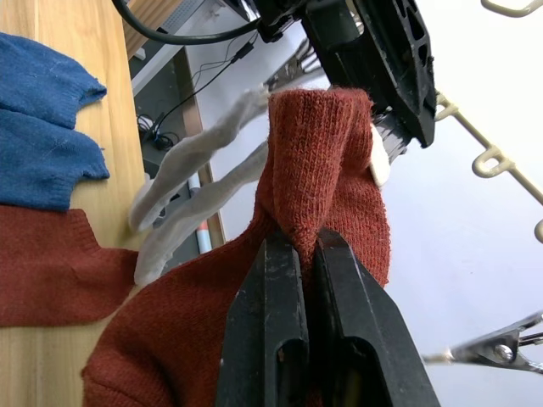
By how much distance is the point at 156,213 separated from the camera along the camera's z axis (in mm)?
275

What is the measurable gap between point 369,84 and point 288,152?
0.229ft

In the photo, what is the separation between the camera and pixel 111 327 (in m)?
0.110

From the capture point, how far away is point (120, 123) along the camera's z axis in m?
0.358

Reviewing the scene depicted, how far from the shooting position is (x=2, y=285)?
204 millimetres

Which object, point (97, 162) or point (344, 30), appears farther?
point (97, 162)

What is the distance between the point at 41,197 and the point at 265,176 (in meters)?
0.226

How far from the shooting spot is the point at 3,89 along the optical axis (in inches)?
10.31

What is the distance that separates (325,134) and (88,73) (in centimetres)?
34.9

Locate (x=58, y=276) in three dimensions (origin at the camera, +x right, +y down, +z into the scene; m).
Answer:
(-0.150, 0.054, 0.229)

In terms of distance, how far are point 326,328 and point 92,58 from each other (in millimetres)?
412

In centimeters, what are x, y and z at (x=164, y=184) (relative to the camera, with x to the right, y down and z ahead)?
(-7.6, -1.1, 23.3)

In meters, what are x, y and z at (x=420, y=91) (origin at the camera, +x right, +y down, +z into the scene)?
(0.056, -0.040, 0.124)

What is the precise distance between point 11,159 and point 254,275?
25.8cm

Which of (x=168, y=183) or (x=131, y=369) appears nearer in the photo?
(x=131, y=369)

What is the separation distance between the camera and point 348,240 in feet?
0.327

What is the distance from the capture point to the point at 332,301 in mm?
65

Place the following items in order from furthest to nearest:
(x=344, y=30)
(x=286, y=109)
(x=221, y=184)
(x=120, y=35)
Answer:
1. (x=120, y=35)
2. (x=221, y=184)
3. (x=344, y=30)
4. (x=286, y=109)

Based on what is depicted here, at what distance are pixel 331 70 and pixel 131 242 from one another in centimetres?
23.8

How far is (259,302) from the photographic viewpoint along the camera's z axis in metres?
0.066

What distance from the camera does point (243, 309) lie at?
0.215 feet

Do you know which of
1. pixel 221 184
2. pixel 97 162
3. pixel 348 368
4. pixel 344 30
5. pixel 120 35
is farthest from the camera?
pixel 120 35

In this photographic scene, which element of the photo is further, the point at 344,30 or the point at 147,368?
the point at 344,30
